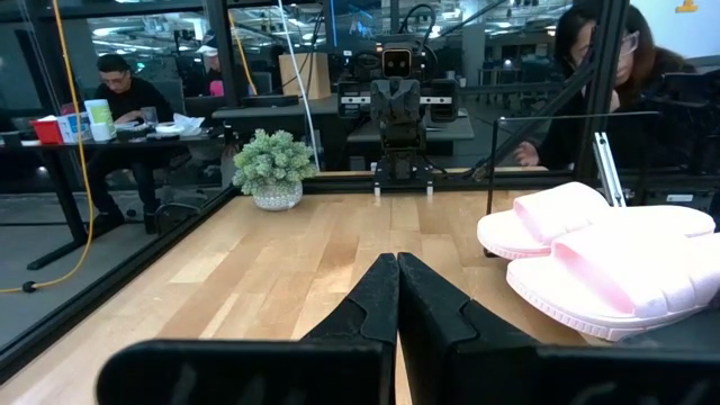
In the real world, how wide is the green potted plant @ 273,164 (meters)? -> 0.129 m.
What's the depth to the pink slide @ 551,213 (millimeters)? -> 380 mm.
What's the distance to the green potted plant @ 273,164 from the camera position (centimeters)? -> 63.1 cm.
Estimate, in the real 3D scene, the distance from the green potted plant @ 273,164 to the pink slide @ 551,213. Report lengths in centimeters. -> 44.0 cm.
